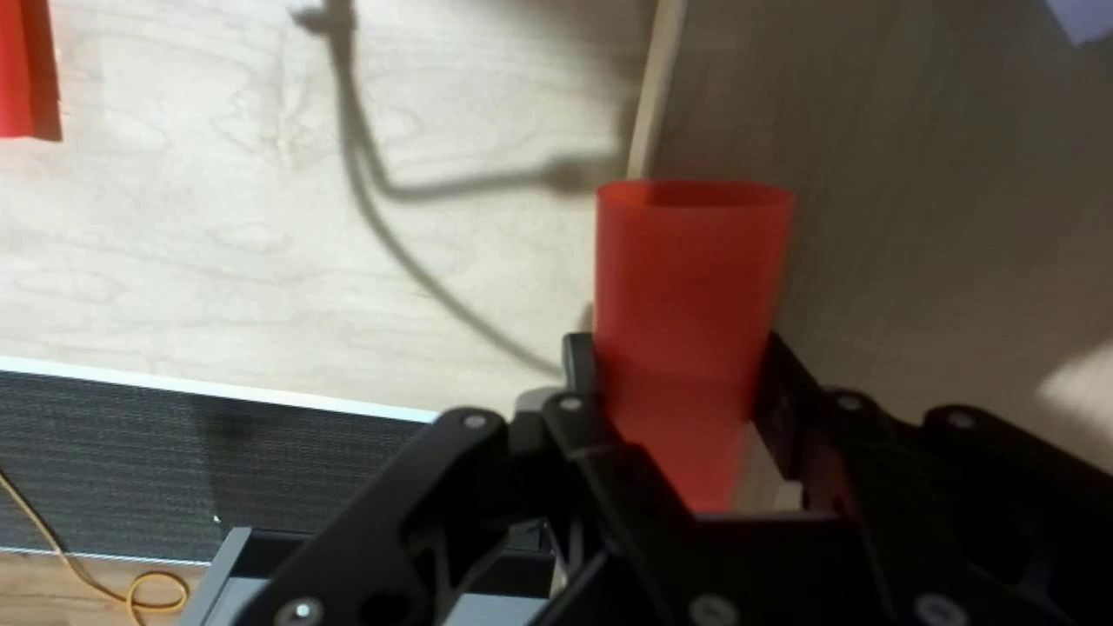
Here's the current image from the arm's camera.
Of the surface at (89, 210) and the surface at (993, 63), the surface at (993, 63) is higher.
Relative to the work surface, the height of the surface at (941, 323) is 7.5 cm.
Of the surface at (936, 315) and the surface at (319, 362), the surface at (936, 315) is higher.
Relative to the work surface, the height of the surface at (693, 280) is 9.5 cm.
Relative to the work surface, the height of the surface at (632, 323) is 9.2 cm.
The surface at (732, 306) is 9.4 cm above the work surface.
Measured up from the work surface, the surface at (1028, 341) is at 7.5 cm.
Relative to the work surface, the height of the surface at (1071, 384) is 7.6 cm.
